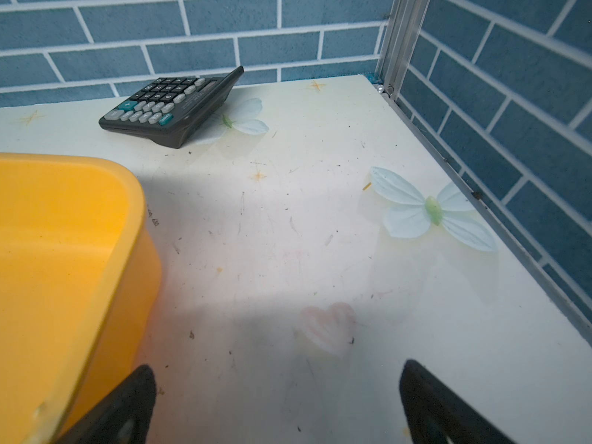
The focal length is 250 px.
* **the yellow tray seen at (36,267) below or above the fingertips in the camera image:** above
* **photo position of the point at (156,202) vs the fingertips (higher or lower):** higher
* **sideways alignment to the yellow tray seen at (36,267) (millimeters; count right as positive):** -174
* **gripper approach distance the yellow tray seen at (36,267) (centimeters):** 8.9
